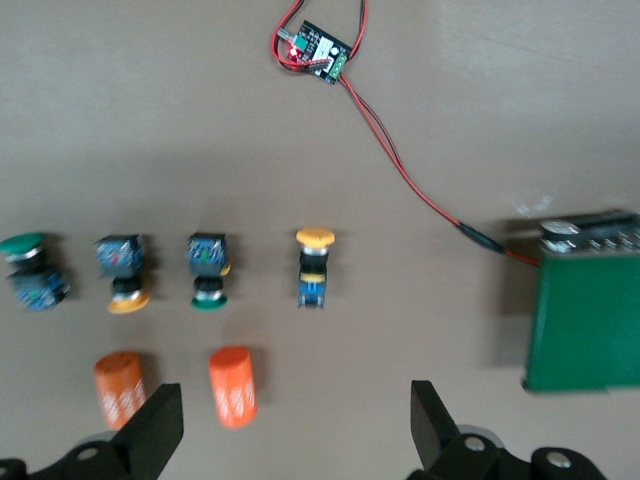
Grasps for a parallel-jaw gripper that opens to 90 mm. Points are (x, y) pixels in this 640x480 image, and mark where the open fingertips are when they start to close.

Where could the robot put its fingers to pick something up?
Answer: [[210, 384], [263, 379]]

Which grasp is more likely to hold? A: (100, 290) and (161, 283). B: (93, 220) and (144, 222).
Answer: A

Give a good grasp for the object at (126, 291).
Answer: [[90, 262], [165, 276]]

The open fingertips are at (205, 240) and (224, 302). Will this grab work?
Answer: No

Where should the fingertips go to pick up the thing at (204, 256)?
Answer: [[185, 266], [240, 269]]

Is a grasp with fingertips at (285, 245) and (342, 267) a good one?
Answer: Yes

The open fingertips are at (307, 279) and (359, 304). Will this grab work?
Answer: No

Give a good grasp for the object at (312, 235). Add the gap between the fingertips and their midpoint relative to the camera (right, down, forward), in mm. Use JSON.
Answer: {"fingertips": [[290, 264], [335, 265]], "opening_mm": 48, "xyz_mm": [-11, 22, 415]}

